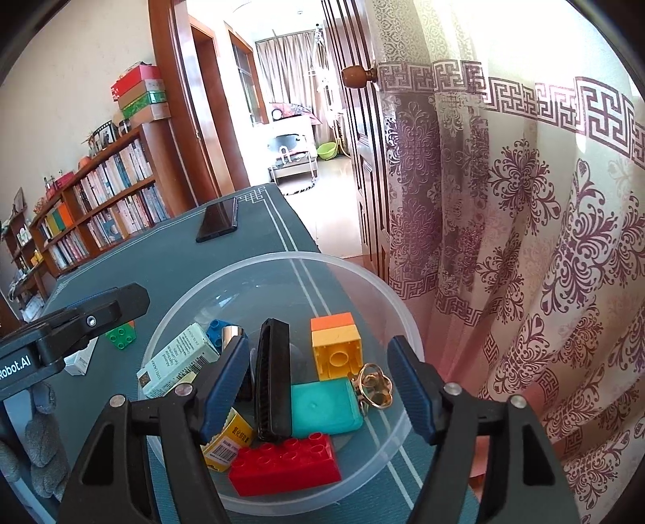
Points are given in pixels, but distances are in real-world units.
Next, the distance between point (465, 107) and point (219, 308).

Approximately 0.388 m.

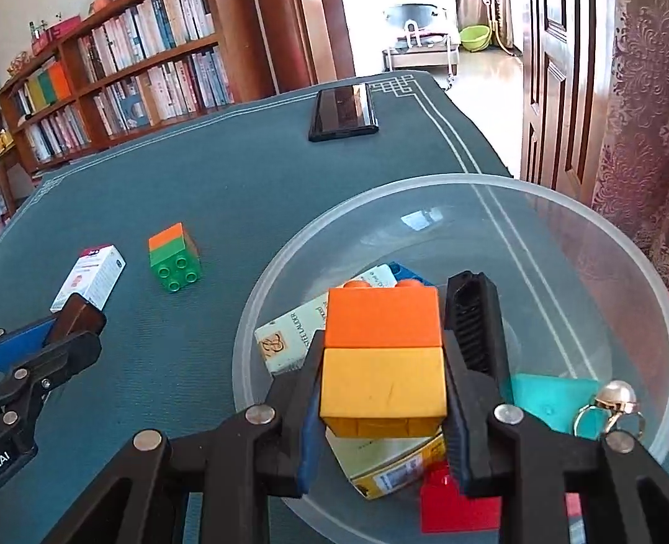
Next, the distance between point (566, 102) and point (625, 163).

Approximately 0.351 m.

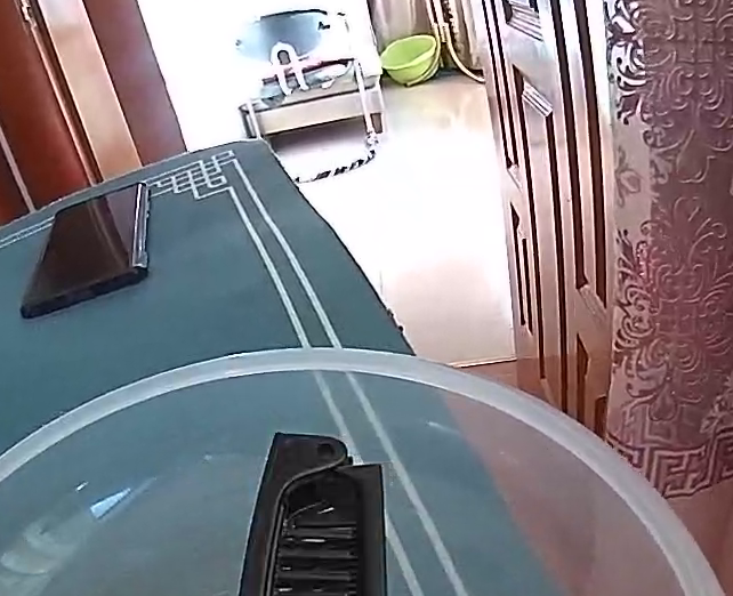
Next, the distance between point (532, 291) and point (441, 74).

Approximately 3.485 m.

